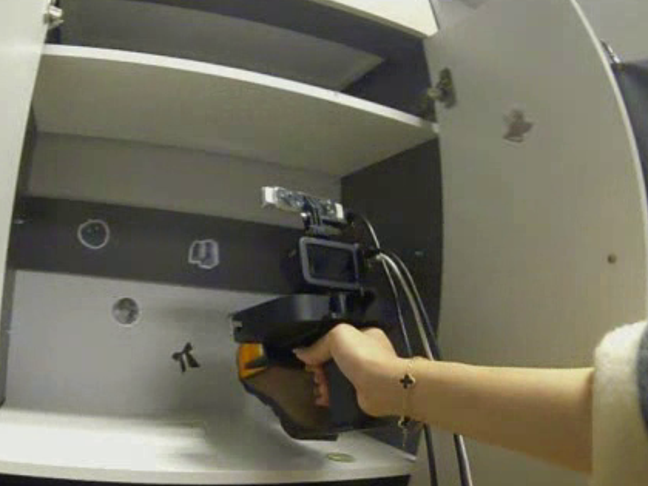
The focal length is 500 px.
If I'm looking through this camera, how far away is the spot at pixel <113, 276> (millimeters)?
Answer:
654 mm
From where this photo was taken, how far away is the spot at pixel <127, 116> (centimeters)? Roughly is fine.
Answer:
60 cm
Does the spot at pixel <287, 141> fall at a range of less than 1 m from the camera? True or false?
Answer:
true
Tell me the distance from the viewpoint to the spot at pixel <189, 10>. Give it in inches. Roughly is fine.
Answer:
24 in
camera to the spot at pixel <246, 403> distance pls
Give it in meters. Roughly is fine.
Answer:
0.71 m
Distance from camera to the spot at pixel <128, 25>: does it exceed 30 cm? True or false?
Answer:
true
